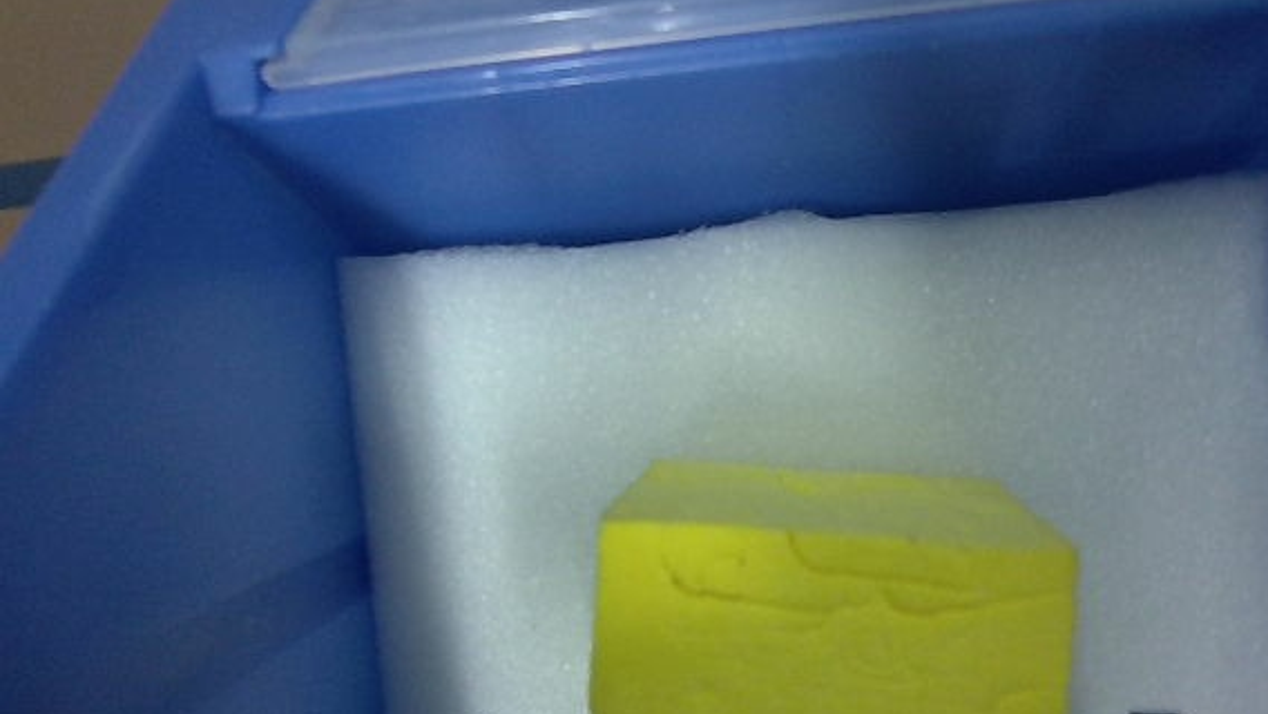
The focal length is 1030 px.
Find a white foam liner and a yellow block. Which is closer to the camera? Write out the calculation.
White foam liner: at (849, 351), depth ≈ 18.8 cm
Yellow block: at (822, 695), depth ≈ 12.8 cm
Compare the depths: 12.8 < 18.8
Closer to the camera: yellow block
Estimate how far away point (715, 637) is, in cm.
12.9
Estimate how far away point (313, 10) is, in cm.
16.2
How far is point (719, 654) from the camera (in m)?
0.129
